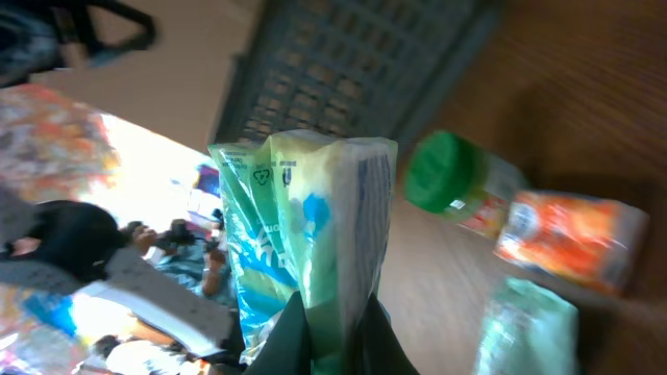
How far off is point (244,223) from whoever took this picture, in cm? 11.1 centimeters
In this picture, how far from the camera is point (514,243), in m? 0.244 meters
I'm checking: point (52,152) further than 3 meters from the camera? Nope
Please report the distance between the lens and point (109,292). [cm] 39.1 centimeters
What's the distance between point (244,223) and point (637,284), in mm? 217 millimeters
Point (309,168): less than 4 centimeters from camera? Nope
